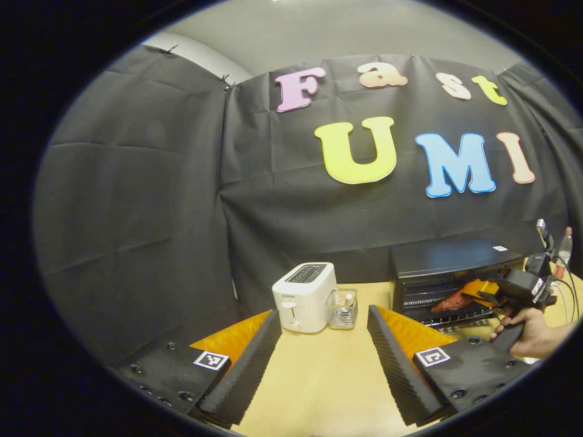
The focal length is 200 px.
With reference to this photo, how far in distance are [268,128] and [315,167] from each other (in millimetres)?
377

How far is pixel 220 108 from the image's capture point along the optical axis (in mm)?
937

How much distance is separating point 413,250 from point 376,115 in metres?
0.703

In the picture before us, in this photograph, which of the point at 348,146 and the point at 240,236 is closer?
the point at 348,146

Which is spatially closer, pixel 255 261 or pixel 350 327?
pixel 350 327

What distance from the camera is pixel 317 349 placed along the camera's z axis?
394 mm

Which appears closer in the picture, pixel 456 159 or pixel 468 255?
pixel 468 255

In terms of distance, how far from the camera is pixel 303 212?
0.828 metres

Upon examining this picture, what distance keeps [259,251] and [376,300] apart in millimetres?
581

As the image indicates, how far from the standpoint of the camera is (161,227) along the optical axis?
59.5cm

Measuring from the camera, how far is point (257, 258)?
0.920 meters

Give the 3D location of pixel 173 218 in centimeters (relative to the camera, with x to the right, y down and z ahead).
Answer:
(-45.3, -0.3, 64.3)

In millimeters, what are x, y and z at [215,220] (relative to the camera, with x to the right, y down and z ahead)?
(-343, 10, 824)

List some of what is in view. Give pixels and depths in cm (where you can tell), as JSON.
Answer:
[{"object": "small glass holder", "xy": [344, 308]}, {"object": "black electric oven", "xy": [446, 258], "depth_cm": 37.0}, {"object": "white toaster", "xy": [305, 296], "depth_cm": 44.3}]

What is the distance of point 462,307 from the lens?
290 millimetres

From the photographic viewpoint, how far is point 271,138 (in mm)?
904

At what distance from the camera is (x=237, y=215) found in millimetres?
906

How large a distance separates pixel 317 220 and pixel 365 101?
718 millimetres
